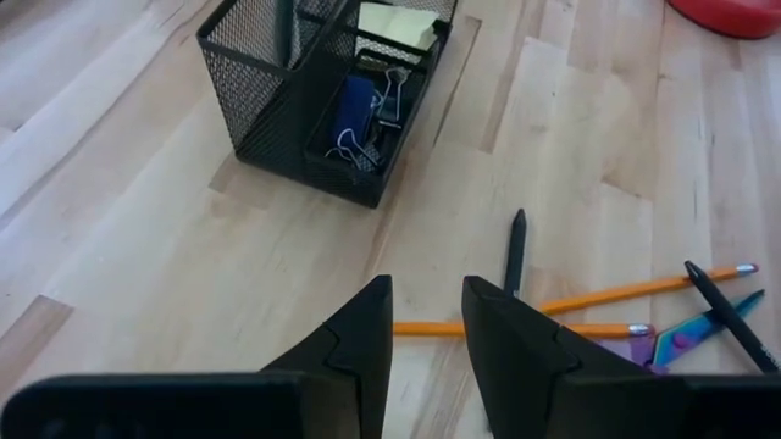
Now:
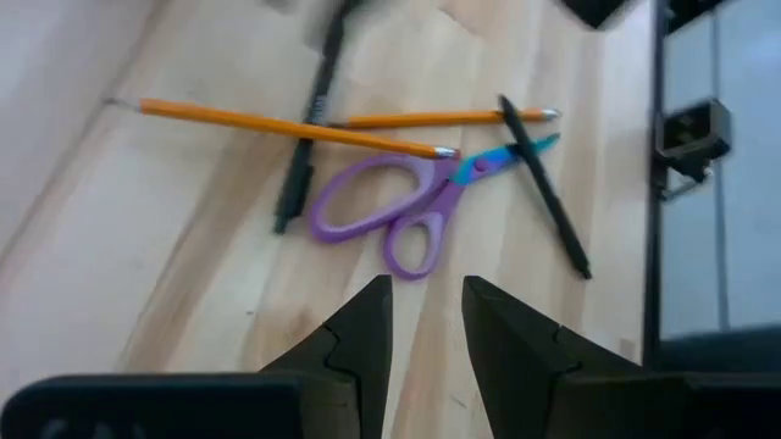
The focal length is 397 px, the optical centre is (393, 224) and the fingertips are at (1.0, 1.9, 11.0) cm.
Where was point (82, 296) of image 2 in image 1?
out of view
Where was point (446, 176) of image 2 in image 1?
[644, 357]
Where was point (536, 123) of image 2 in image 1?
[731, 281]
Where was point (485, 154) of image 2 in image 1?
[681, 328]
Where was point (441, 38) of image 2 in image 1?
[608, 209]
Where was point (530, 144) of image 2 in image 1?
[729, 307]
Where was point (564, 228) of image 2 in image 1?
out of view
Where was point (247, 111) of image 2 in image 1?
[450, 315]
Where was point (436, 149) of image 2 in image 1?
[628, 328]
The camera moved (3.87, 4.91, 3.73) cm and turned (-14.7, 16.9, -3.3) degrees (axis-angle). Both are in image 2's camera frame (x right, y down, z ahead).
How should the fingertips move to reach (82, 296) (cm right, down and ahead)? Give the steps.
Match in image 1: out of view, so can't triangulate
Depth by eye ≈ 16.3 cm
Right of the camera ≈ -13.0 cm
Down from the camera ≈ 3.0 cm
From the fingertips = (right, down, depth) - fingertips = (-13.0, 3.0, 16.3) - (1.0, 1.9, 11.0) = (-14.0, 1.1, 5.3) cm
Between the fingers? no
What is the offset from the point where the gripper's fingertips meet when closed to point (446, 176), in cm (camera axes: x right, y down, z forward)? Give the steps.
Match in image 1: (644, 357)
Lens distortion: small
Without the rotation = (644, 357) rotated by (14.7, -16.9, 3.3) degrees = (491, 250)
Parallax in y = 250 - 176 = 74 px
Pixels from centre = 250 - 224 = 26 px
Depth = (focal length × move down - pixels from centre × move ahead) / parallax = (397 × 4.91 - 26 × 3.73) / 74 = (1949.27 - 96.98) / 74 = 1852.29 / 74 = 25.0 cm
Right of the camera = (x - centre x) × depth / focal length = (446 - 393) × 25.0 / 397 = 3.3 cm
Down from the camera = (y - centre y) × depth / focal length = (176 - 224) × 25.0 / 397 = -3.0 cm
From the fingertips = (right, down, depth) - fingertips = (3.3, -3.0, 25.0) - (1.0, 1.9, 11.0) = (2.3, -4.9, 14.0) cm
Between the fingers? no
